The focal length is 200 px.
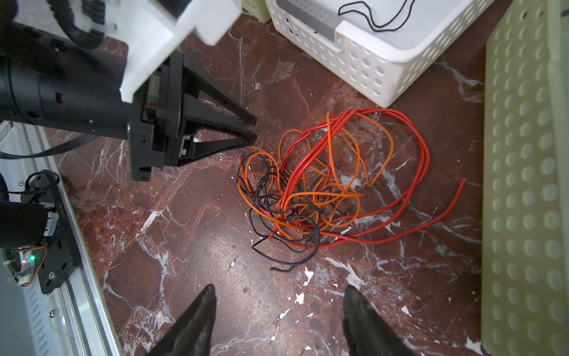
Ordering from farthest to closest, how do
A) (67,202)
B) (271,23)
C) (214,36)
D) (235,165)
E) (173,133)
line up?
(67,202), (271,23), (235,165), (173,133), (214,36)

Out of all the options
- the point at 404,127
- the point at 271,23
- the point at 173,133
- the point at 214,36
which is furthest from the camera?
the point at 271,23

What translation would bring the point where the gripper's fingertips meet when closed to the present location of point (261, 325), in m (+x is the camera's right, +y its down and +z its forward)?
(-0.015, 0.093, 0.116)

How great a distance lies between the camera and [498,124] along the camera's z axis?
167 millimetres

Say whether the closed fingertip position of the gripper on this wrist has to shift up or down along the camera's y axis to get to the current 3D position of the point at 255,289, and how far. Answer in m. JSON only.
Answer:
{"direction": "down", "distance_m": 0.063}

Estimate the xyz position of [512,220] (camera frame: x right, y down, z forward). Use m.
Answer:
(0.164, 0.027, 0.139)

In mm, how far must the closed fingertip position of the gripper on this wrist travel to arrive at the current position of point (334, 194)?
111

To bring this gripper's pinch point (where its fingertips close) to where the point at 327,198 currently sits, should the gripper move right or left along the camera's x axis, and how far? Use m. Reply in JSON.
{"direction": "right", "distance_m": 0.056}

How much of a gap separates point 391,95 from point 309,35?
0.358 ft

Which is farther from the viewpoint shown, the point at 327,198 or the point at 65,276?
the point at 65,276

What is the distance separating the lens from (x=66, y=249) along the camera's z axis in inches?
11.96

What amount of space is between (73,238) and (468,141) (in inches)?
20.98

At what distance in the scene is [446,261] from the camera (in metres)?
0.177

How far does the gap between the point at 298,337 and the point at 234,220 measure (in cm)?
13.3

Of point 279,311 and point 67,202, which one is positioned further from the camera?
point 67,202

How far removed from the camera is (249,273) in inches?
8.89

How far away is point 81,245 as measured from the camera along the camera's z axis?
1.020 ft

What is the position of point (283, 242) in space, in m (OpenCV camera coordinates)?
(0.007, 0.066, 0.222)

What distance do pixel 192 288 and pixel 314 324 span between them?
14.7 centimetres

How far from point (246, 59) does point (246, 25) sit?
0.194 ft

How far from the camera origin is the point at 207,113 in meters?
0.158

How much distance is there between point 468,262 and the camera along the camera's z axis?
0.173 meters

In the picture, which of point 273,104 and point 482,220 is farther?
point 273,104

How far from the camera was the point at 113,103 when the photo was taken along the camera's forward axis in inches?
5.26

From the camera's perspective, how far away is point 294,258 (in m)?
0.216

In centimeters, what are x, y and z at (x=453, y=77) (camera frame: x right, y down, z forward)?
(18.4, -9.9, 20.8)

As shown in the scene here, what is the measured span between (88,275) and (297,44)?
0.427m
